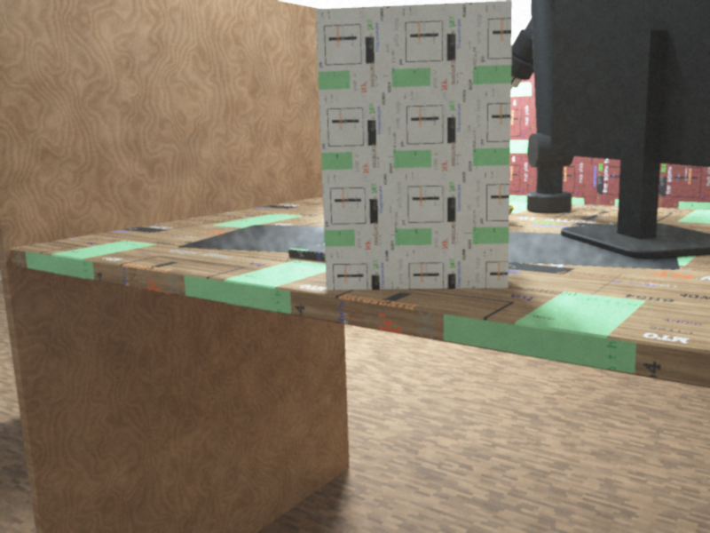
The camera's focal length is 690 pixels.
**Is the spot at pixel (x=366, y=112) nearer than 500 millimetres to the camera or not?
Options: No | Yes**
No

**What is the depth value of the box at (x=415, y=145)?
Options: 708 millimetres | 1478 millimetres**
708 millimetres

**Is it the case that the spot at pixel (x=342, y=327) lies farther from the camera than the spot at pixel (x=471, y=365)?
Options: Yes | No**
No

**Give the 3D distance separating the box at (x=415, y=145) and the spot at pixel (x=366, y=112).
Options: 124 millimetres | 60 millimetres**
60 millimetres

**The spot at pixel (x=239, y=6) or the spot at pixel (x=383, y=250): which one is nearer the camera?
Options: the spot at pixel (x=239, y=6) | the spot at pixel (x=383, y=250)**
the spot at pixel (x=383, y=250)

**How far from the camera would you say the spot at pixel (x=367, y=252) is?
Options: 1539 millimetres | 735 millimetres**
735 millimetres

**Estimate the true distance between the spot at pixel (x=383, y=250) and the spot at pixel (x=362, y=285).
Options: 92 millimetres | 10 millimetres | 44 millimetres | 21 millimetres**
44 millimetres

